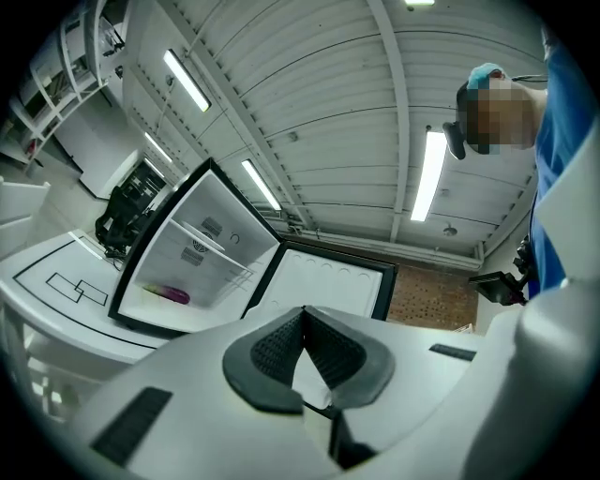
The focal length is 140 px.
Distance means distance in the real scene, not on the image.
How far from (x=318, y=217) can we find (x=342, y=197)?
38.33 inches

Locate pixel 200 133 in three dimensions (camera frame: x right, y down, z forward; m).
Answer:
(-2.171, -2.262, 2.245)

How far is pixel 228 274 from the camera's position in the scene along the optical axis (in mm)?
590

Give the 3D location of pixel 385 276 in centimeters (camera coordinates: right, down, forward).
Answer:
(24.0, 10.7, 35.9)

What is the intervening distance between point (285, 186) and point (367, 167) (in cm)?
149.8

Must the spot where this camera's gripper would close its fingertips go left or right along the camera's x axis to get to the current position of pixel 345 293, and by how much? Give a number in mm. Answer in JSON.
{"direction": "right", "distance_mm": 122}

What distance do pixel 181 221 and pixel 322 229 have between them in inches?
138.15

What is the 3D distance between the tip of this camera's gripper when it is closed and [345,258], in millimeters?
354

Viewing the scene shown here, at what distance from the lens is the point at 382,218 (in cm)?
244.3

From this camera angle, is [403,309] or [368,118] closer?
[368,118]

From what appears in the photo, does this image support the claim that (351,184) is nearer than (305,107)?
No

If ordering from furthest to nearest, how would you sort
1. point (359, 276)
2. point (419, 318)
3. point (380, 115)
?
point (419, 318)
point (380, 115)
point (359, 276)

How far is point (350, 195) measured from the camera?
7.655 feet

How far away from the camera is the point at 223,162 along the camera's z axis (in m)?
2.894

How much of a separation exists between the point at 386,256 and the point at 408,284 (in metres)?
0.715

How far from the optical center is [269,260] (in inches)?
21.85

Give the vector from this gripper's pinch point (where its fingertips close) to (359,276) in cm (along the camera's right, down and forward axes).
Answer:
(16.6, 5.9, 28.7)

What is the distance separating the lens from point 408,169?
1453 mm

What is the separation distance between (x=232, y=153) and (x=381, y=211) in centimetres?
313.4

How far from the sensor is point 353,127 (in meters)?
1.357

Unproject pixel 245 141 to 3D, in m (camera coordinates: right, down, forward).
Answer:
(-0.991, -1.730, 2.129)

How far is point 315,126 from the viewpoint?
4.987ft

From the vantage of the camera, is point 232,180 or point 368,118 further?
point 232,180

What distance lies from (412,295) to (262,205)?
13.429 ft

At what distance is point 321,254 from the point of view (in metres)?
0.483

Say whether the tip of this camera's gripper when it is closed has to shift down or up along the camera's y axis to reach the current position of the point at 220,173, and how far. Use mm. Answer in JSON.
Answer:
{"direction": "up", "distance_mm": 231}

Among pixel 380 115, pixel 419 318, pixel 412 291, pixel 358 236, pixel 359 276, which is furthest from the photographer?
pixel 358 236
